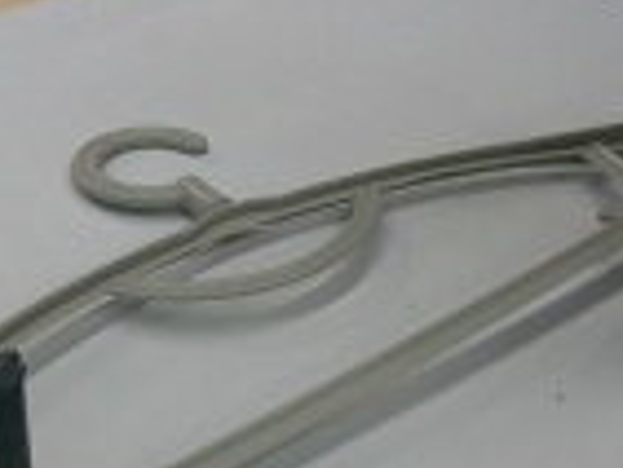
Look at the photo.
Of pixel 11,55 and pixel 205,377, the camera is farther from pixel 11,55.
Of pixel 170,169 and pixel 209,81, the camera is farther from pixel 209,81.
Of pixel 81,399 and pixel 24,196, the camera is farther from pixel 24,196.
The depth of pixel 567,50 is five hundred thirty-six millimetres.
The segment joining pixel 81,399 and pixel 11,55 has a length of two hundred forty-six millimetres.
